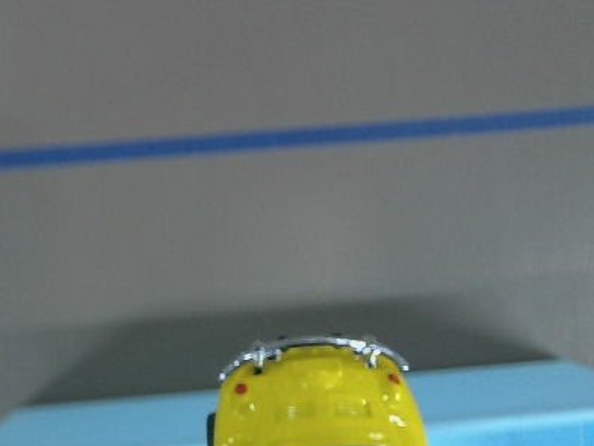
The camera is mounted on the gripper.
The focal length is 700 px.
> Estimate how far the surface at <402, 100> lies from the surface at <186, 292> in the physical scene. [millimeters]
About 151 millimeters
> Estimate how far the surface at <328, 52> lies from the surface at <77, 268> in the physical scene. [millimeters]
About 170 millimeters
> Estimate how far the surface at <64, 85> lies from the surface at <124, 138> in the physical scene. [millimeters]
About 40 millimeters
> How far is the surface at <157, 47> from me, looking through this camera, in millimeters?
About 350 millimeters
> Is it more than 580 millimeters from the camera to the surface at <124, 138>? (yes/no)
No
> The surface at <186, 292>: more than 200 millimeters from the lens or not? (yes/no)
Yes
